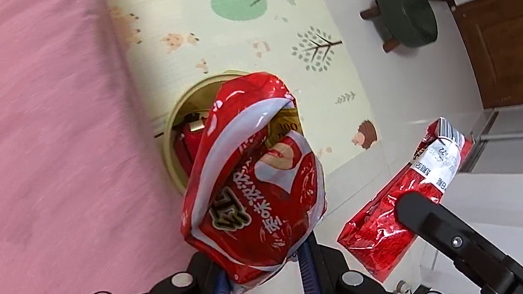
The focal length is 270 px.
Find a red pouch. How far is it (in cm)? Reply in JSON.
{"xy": [255, 198], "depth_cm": 8.6}
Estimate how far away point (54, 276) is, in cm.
17.1
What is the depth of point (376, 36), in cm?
114.0
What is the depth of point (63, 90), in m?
0.19
